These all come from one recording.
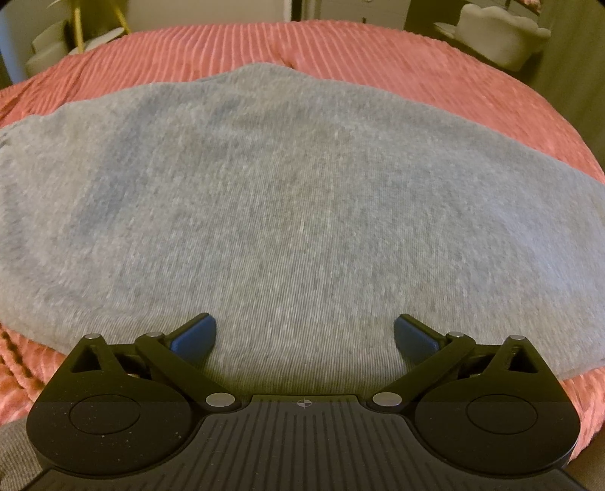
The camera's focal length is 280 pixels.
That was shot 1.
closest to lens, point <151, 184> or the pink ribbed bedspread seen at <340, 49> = point <151, 184>
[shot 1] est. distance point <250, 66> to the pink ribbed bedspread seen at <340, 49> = 16.4cm
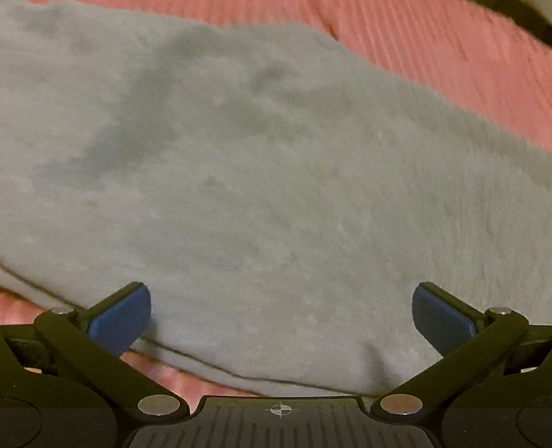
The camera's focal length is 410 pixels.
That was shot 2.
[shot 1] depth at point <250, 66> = 21.2cm
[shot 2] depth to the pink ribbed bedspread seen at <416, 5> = 43.0cm
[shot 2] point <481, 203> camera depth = 25.2cm
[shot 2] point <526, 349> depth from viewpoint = 8.1cm
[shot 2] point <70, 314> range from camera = 9.3cm
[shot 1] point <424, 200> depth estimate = 16.4cm
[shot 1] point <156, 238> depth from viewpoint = 14.6cm
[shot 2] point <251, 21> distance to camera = 35.0cm
